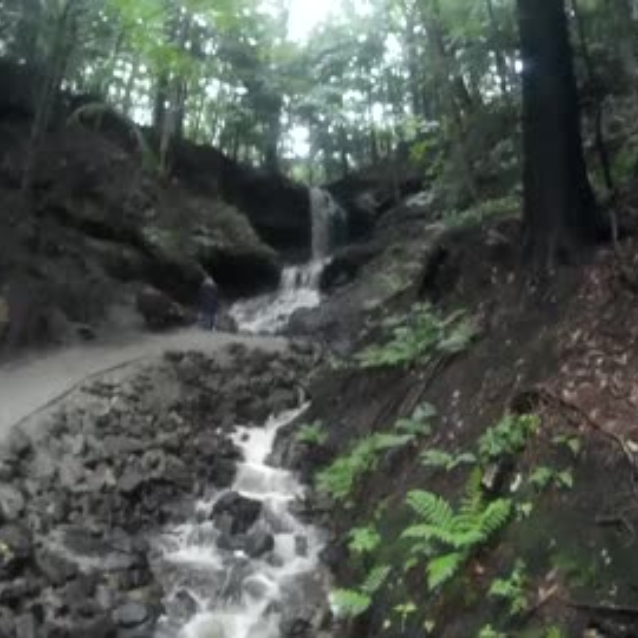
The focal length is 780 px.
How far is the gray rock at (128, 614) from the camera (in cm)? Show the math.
Endpoints: (112, 614), (148, 614)
Physical size ≈ 37.9 cm
Apparent size = 148 - 112 = 36 px
Distance from the camera = focal length * physical size / apparent size = 780 * 37.9 / 36 = 821.2 cm
